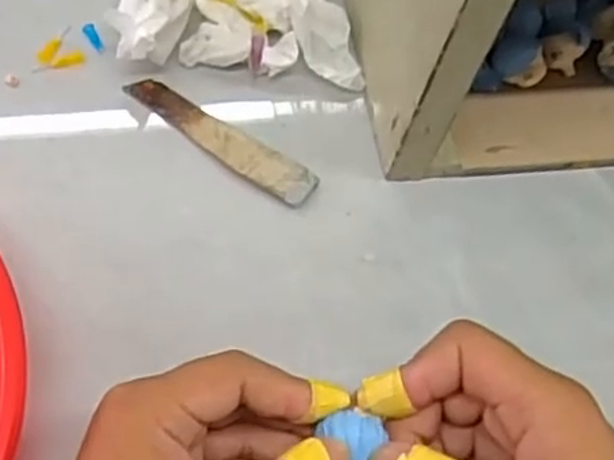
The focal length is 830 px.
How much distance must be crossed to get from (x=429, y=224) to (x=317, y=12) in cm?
13.6

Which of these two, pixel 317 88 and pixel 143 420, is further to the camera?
pixel 317 88

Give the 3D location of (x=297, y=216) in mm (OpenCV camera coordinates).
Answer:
(-5, -7, 430)

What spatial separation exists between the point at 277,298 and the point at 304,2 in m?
0.171

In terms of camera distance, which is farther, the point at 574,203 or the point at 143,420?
the point at 574,203

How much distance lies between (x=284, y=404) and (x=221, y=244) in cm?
12.7

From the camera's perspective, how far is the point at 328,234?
430mm

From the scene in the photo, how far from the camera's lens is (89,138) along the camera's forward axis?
1.433ft

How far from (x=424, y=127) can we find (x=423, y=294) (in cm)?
8.2

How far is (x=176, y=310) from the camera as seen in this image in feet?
1.321

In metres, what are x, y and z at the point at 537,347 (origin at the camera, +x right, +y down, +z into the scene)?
(0.109, 0.056, 0.414)

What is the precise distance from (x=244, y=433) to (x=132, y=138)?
18.0 cm

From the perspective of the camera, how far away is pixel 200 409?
29.8cm

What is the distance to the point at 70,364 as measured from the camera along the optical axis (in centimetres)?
37.9

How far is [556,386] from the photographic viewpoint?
30.6 centimetres

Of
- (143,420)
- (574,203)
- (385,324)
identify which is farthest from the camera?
(574,203)

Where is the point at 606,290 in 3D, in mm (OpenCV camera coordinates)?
(147, 30, 432)

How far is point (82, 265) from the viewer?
1.327 feet

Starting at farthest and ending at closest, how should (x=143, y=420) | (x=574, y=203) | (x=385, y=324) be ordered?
(x=574, y=203)
(x=385, y=324)
(x=143, y=420)

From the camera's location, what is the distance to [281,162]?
17.18 inches

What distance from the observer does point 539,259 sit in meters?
0.435

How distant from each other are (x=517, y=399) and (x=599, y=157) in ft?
0.700
